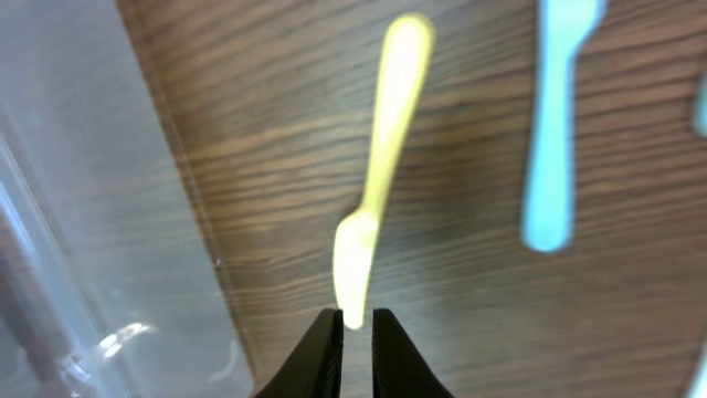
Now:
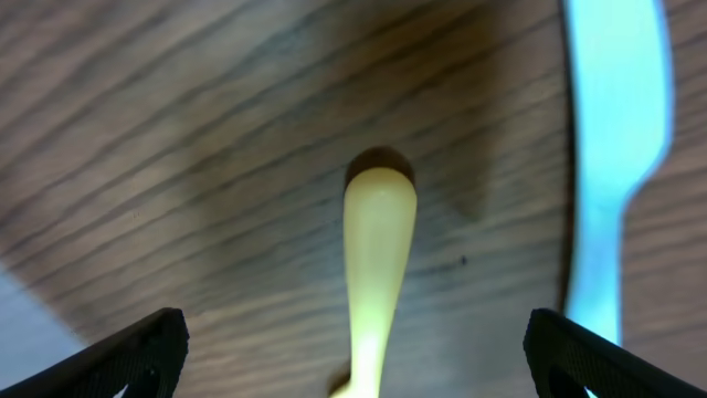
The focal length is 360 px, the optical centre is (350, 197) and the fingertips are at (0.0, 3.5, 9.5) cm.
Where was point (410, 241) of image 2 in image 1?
[425, 76]
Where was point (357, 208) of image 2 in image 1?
[393, 38]
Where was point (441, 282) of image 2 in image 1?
[442, 123]
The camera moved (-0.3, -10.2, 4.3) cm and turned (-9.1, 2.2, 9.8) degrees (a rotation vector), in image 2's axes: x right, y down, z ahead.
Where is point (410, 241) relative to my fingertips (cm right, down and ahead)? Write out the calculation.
Match in image 1: (425, 76)
Lens distortion: small
Without the rotation = (425, 76) rotated by (9.1, -2.2, -9.8) degrees = (387, -1)
Disparity in y = -1 − 241 = -242 px
Pixels from centre = -1 − 197 = -198 px
Depth = (focal length × move down − pixels from centre × move ahead) / disparity = (360 × (-10.2) − (-198) × 4.3) / (-242) = (-3672 − (-851.4)) / (-242) = -2820.6 / (-242) = 11.7 cm
Right of the camera = (x − centre x) × depth / focal length = (410 − 350) × 11.7 / 360 = 1.9 cm
Down from the camera = (y − centre y) × depth / focal length = (241 − 197) × 11.7 / 360 = 1.4 cm
From the fingertips = (right, down, depth) − fingertips = (1.9, 1.4, 11.7) − (0.0, 3.5, 9.5) = (1.9, -2.1, 2.2) cm
Between the fingers? no
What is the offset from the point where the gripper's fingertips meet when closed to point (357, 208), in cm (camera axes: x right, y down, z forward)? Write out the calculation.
Match in image 1: (393, 38)
Lens distortion: small
Without the rotation = (393, 38) rotated by (9.1, -2.2, -9.8) degrees = (347, -40)
Disparity in y = -40 − 208 = -248 px
Pixels from centre = -40 − 197 = -237 px
Depth = (focal length × move down − pixels from centre × move ahead) / disparity = (360 × (-10.2) − (-237) × 4.3) / (-248) = (-3672 − (-1019.1)) / (-248) = -2652.9 / (-248) = 10.7 cm
Right of the camera = (x − centre x) × depth / focal length = (357 − 350) × 10.7 / 360 = 0.2 cm
Down from the camera = (y − centre y) × depth / focal length = (208 − 197) × 10.7 / 360 = 0.3 cm
From the fingertips = (right, down, depth) − fingertips = (0.2, 0.3, 10.7) − (0.0, 3.5, 9.5) = (0.2, -3.2, 1.2) cm
Between the fingers? no
